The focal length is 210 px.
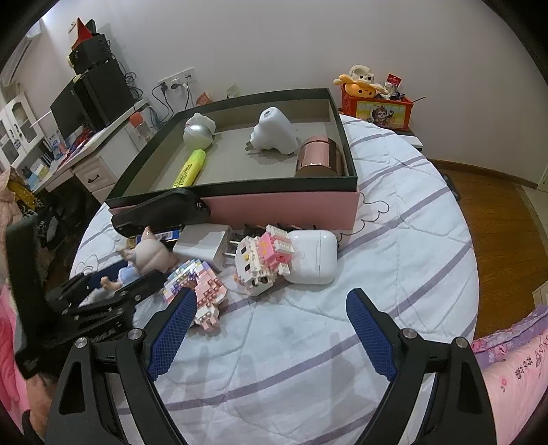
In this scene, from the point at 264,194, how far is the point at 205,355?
0.135 m

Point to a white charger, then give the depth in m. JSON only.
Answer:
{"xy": [202, 246], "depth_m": 0.179}

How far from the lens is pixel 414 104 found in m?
0.829

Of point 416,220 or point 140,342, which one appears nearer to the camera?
point 140,342

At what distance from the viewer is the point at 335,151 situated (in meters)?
0.187

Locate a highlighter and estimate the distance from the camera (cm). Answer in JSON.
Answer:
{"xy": [190, 168], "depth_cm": 25.7}

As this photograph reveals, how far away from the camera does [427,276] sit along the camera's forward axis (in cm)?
13.9

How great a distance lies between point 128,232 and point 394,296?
0.274m

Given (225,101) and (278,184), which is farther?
(225,101)

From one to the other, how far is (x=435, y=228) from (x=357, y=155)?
0.132 metres

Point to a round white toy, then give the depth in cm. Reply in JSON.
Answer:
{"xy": [197, 132], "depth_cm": 27.5}

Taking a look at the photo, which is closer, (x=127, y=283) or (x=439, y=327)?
(x=439, y=327)

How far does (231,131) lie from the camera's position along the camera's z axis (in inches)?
12.92

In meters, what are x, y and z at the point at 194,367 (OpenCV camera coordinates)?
(-0.059, 0.104, 0.134)

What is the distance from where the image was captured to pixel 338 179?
14.3cm

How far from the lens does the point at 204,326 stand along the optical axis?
14.2 cm

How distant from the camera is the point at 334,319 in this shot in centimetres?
13.9

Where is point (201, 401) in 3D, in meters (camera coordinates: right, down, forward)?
(-0.052, 0.126, 0.116)

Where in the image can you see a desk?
(86, 161)

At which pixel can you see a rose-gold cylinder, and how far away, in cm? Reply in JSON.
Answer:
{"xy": [319, 157], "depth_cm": 17.9}

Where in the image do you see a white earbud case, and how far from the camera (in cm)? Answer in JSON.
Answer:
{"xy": [315, 257], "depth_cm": 15.2}

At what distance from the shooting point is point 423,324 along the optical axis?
4.67 inches

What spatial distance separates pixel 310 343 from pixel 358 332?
0.051m
